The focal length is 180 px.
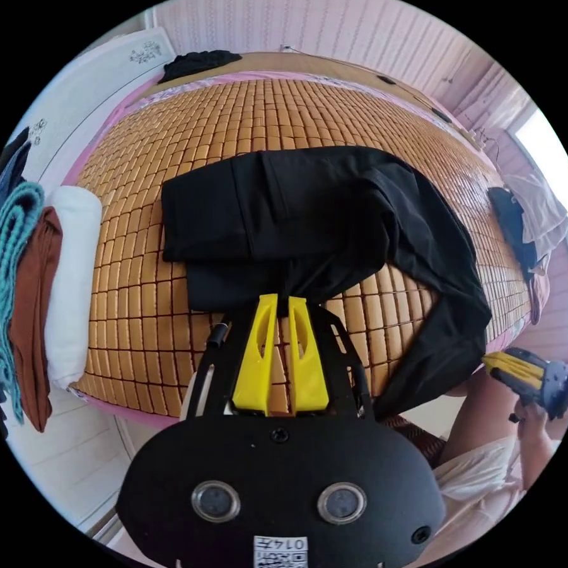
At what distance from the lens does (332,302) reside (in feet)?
0.74

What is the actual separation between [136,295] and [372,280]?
1.139ft

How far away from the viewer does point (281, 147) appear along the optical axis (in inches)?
11.78

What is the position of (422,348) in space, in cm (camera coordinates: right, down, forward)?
(21.2, 9.5, 21.0)

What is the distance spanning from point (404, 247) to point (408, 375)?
20.0 centimetres

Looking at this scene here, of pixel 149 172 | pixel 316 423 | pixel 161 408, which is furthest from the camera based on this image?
pixel 149 172

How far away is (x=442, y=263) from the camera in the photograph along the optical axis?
0.25 m

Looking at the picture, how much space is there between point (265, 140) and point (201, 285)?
323 mm

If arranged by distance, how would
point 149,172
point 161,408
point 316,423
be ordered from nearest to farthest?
point 316,423
point 161,408
point 149,172

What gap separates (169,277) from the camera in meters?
0.22

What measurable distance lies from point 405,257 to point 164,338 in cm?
37.6

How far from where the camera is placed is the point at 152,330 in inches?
7.86

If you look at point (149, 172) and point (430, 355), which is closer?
point (430, 355)

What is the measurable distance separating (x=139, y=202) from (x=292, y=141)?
32.5 cm

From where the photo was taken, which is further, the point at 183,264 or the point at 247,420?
the point at 183,264

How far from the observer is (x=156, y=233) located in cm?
23.3

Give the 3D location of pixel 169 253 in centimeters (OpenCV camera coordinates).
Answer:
(-15.6, -4.4, 21.2)

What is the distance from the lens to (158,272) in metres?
0.22

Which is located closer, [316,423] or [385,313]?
[316,423]

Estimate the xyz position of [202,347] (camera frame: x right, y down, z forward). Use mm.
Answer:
(-102, 77, 199)

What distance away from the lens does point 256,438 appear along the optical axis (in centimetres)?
4.2

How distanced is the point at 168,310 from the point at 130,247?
141mm

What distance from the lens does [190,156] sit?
27.9cm
